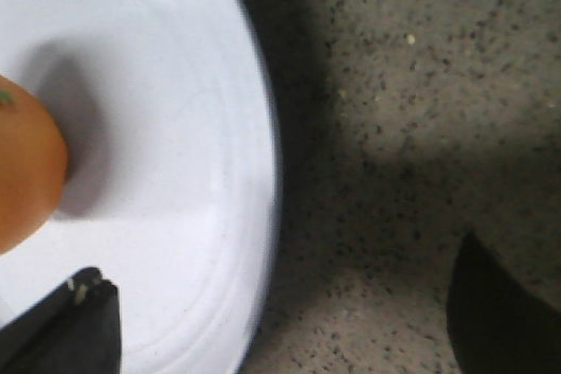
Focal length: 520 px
Input: Which way and how far, horizontally and vertically, to line the fingers up with the orange at pixel (0, 150)?
1) left by 0.089 metres / up by 0.015 metres 2) right by 0.089 metres / up by 0.015 metres
Output: 1) left by 0.089 metres / up by 0.015 metres
Input: So how far away from us is the orange at pixel (0, 150) in this picture?
1) 0.090 metres 2) 0.167 metres 3) 0.048 metres
Output: 2) 0.167 metres
Input: From where the fingers are now, what move reaches the plate at pixel (115, 17)? Give all three directions.
1) left by 0.062 metres / up by 0.051 metres / forward by 0.108 metres 2) left by 0.062 metres / down by 0.051 metres / forward by 0.108 metres 3) right by 0.062 metres / down by 0.051 metres / forward by 0.108 metres 4) right by 0.062 metres / up by 0.051 metres / forward by 0.108 metres
Output: 1) left by 0.062 metres / up by 0.051 metres / forward by 0.108 metres
